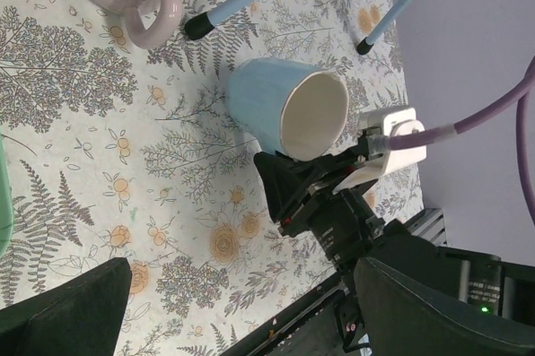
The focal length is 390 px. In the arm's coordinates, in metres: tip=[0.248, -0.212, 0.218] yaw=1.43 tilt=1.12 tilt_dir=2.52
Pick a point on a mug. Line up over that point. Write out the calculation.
Mug: pixel (286, 98)
Where the gripper would land: (65, 246)
Error right in the picture: about 0.141 m
Error up in the picture: about 0.125 m
Picture right, in the arm's axes = (cos(yaw), sin(yaw)) = (cos(1.43), sin(1.43)) = (0.140, 0.990)
Picture up, in the arm's axes = (-sin(yaw), cos(yaw)) = (-0.990, 0.140)
Move = error right * picture right + error up * picture up = 0.141 * (0.140, 0.990) + 0.125 * (-0.990, 0.140) = (-0.104, 0.157) m
New position = tip + move = (0.248, -0.212) + (-0.104, 0.157) = (0.144, -0.055) m
Distance to move = sqrt((-0.104)^2 + 0.157^2) = 0.188 m
Lined up before the move (within 0.02 m)? 0.188 >= 0.02, so no
